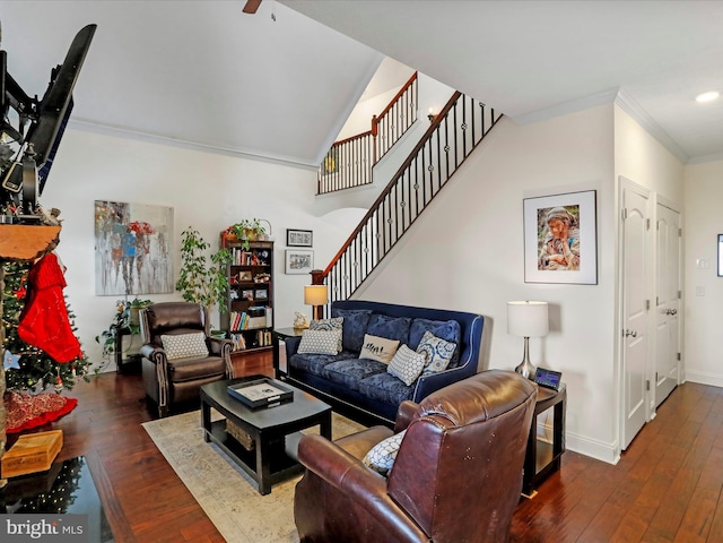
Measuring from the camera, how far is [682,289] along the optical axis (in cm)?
466

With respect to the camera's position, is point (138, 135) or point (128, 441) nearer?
point (128, 441)

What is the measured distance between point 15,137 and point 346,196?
5618 mm

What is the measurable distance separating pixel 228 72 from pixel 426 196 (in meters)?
3.08

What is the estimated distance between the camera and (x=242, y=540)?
2086 mm

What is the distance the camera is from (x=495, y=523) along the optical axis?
5.34 ft

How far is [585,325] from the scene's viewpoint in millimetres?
3020

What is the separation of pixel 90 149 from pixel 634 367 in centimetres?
650

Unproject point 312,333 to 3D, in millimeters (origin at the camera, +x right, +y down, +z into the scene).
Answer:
(-542, 680, 4348)

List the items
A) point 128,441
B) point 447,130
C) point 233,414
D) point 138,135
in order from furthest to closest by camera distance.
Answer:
point 138,135
point 447,130
point 128,441
point 233,414

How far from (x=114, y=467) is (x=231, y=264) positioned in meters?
3.63

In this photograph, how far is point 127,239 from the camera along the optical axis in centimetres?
536

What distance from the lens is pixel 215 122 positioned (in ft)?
18.8

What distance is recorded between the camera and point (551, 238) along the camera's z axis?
125 inches

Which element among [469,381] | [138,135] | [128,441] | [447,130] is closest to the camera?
[469,381]

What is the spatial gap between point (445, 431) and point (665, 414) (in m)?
3.70

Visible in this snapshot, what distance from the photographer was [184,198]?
5.89 metres

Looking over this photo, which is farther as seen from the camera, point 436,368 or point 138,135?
point 138,135

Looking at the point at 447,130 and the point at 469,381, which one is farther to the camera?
the point at 447,130

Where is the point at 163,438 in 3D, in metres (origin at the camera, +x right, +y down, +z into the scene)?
(-1.63, 1.37, 3.25)

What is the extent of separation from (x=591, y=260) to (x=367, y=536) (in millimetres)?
2478

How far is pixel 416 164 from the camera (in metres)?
4.50

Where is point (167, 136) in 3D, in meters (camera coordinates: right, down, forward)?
(-2.77, -1.93, 5.64)
